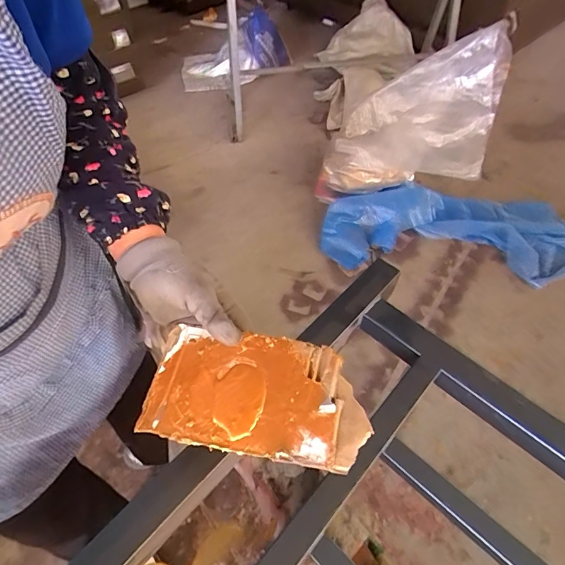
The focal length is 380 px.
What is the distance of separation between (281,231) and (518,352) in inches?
42.61

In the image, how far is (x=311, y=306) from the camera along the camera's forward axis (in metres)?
1.457

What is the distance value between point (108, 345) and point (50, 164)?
0.351 metres

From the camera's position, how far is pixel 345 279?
1.630 m

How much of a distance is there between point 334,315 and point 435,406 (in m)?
0.929

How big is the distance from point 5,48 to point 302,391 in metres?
0.304

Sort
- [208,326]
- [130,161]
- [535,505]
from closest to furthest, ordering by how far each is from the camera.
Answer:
[208,326] → [130,161] → [535,505]

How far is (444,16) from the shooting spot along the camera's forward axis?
2.126 meters

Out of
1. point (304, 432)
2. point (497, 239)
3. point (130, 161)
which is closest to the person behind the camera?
point (304, 432)

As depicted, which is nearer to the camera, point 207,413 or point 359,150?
point 207,413

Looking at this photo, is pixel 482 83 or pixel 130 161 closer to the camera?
pixel 130 161

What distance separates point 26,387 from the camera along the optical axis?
443mm

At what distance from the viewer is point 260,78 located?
2640 mm

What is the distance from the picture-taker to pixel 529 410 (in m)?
0.439

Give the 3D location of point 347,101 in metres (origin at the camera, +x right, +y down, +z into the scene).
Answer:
(0.404, -1.117, 2.366)

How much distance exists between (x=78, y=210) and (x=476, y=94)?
1.653 metres

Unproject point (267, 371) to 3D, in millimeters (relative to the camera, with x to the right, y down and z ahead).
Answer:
(-14, 82, 353)

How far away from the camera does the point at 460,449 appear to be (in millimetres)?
1209

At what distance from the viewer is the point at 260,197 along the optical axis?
197.2 centimetres

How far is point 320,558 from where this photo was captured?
1.200 feet

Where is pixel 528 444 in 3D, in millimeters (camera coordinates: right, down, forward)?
(281, 185, 438)

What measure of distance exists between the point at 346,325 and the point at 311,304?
0.959m

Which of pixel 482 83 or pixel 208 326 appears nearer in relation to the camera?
pixel 208 326
